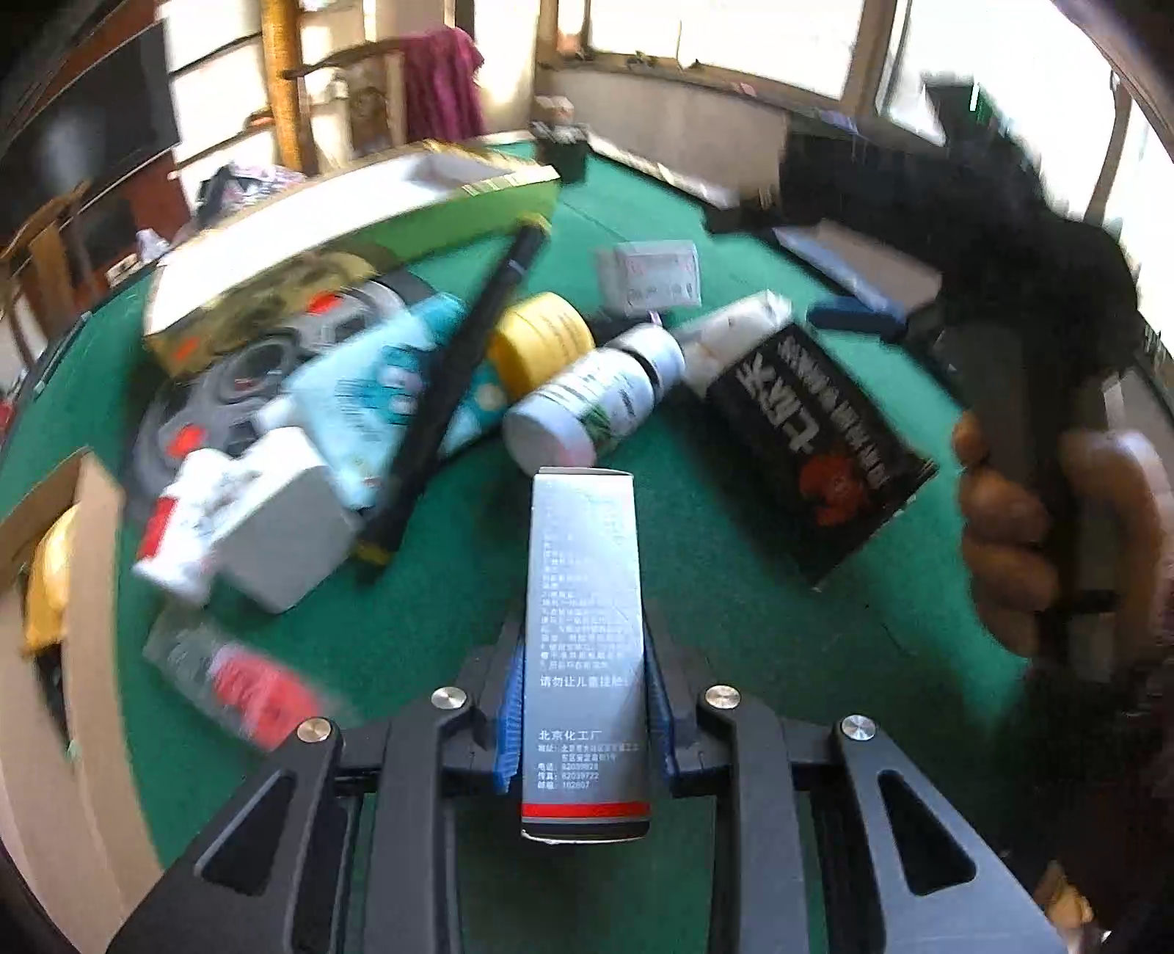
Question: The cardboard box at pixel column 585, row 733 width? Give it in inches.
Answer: 1.0 in

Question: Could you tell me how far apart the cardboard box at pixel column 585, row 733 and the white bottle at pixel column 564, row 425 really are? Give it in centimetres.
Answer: 9.2 cm

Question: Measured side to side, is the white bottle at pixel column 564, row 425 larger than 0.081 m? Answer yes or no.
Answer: No

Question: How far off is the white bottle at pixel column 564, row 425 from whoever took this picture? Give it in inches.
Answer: 5.6 in

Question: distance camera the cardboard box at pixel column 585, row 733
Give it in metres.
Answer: 0.087 m

